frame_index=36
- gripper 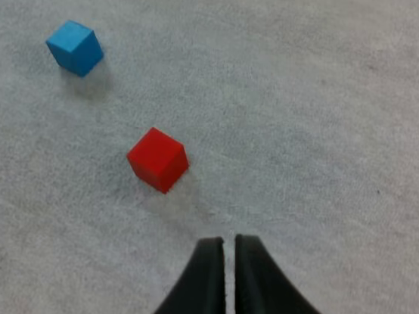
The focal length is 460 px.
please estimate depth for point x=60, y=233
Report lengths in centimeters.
approx. 43.3 centimeters
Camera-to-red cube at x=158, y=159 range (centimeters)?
approx. 42.0 centimeters
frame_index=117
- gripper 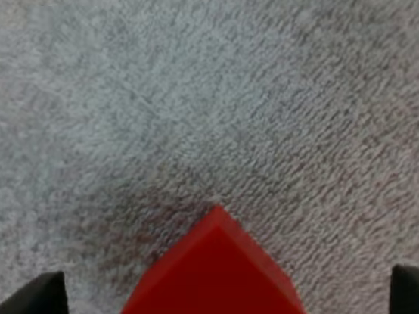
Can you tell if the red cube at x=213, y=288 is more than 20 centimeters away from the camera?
no
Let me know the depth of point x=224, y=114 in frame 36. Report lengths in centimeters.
approx. 48.9 centimeters
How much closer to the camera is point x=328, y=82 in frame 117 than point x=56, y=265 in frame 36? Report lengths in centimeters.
25.2 centimeters
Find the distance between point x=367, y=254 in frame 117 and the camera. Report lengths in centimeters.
approx. 16.6 centimeters
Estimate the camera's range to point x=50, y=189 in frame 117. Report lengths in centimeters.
approx. 16.7 centimeters
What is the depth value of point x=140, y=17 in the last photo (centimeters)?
approx. 16.3 centimeters
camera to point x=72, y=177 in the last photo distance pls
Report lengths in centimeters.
approx. 16.7 centimeters
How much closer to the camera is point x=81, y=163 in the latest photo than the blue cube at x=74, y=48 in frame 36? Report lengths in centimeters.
34.8 centimeters
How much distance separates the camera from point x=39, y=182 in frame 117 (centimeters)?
approx. 16.7 centimeters
